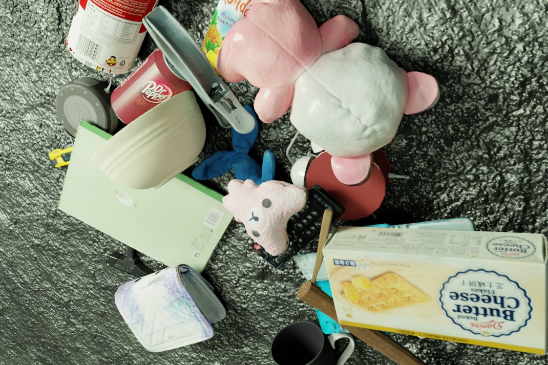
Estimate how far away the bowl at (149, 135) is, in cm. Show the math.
Edge pixels: (104, 174), (200, 109)
Actual span ≈ 14.4 cm
Apparent span = sqrt((200 - 104)^2 + (174 - 109)^2) = 116 px
Focal length ≈ 470 px
Distance = focal length * actual span / apparent span = 470 * 14.4 / 116 = 58.3 cm
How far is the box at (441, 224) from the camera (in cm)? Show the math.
Edge pixels: (320, 289), (473, 224)
Actual span ≈ 20.8 cm
Apparent span = sqrt((473 - 320)^2 + (289 - 224)^2) = 166 px
Distance = focal length * actual span / apparent span = 470 * 20.8 / 166 = 58.9 cm
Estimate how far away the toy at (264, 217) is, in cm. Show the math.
Edge pixels: (230, 180), (301, 210)
Actual span ≈ 9.0 cm
Apparent span = sqrt((301 - 230)^2 + (210 - 180)^2) = 77 px
Distance = focal length * actual span / apparent span = 470 * 9.0 / 77 = 54.9 cm
